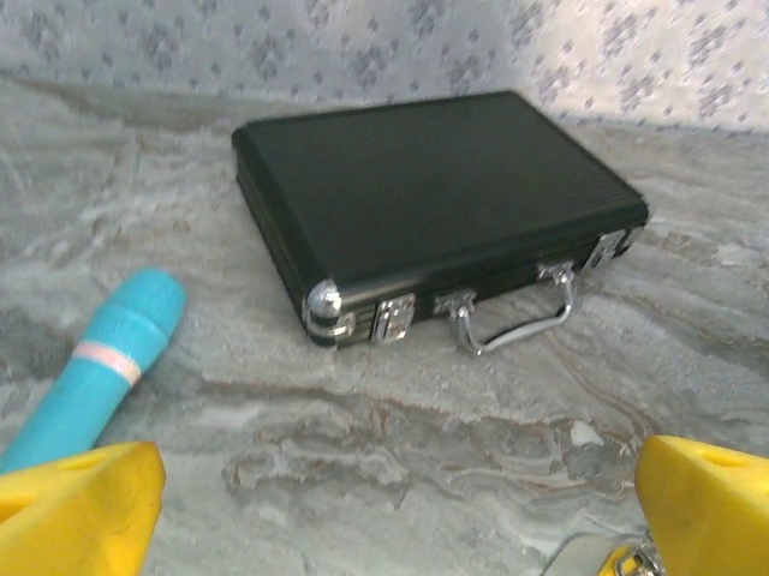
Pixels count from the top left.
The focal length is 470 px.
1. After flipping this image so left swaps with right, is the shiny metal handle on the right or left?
left
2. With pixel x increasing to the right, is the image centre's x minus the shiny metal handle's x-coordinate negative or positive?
negative
